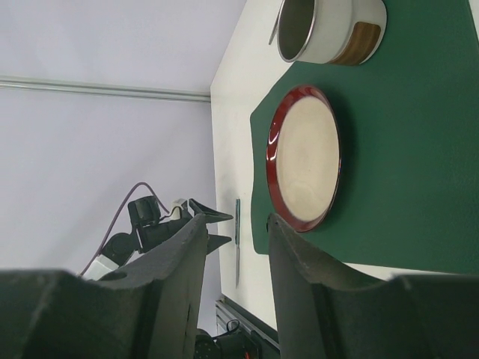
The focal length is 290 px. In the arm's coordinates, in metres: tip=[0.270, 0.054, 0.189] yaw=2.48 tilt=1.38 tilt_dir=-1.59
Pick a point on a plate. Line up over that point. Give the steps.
Plate: pixel (303, 153)
Where the gripper would land: (477, 209)
Gap right in the picture ~ -0.221 m
Gap up in the picture ~ 0.065 m
Picture right, in the arm's axes = (cos(yaw), sin(yaw)) = (cos(2.48), sin(2.48)) = (-0.789, 0.614)
Picture up, in the arm's axes = (-sin(yaw), cos(yaw)) = (-0.614, -0.789)
Move = gap right * picture right + gap up * picture up = -0.221 * (-0.789, 0.614) + 0.065 * (-0.614, -0.789) = (0.134, -0.187) m
Target = tip + move = (0.270, 0.054) + (0.134, -0.187) = (0.404, -0.133) m
Length of the move = sqrt(0.134**2 + (-0.187)**2) = 0.230 m
Lined up before the move (within 0.02 m)? 0.230 >= 0.02, so no
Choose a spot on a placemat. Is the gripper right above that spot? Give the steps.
Placemat: pixel (405, 212)
Where the gripper would land: (477, 209)
Gap right in the picture ~ -0.061 m
Gap up in the picture ~ -0.007 m
Picture right, in the arm's axes = (cos(yaw), sin(yaw)) = (cos(2.48), sin(2.48)) = (-0.789, 0.614)
Picture up, in the arm's axes = (-sin(yaw), cos(yaw)) = (-0.614, -0.789)
Move = gap right * picture right + gap up * picture up = -0.061 * (-0.789, 0.614) + (-0.007) * (-0.614, -0.789) = (0.052, -0.032) m
Target = tip + move = (0.270, 0.054) + (0.052, -0.032) = (0.322, 0.022) m
Length of the move = sqrt(0.052**2 + (-0.032)**2) = 0.061 m
Lined up (within 0.02 m)? 0.061 >= 0.02, so no
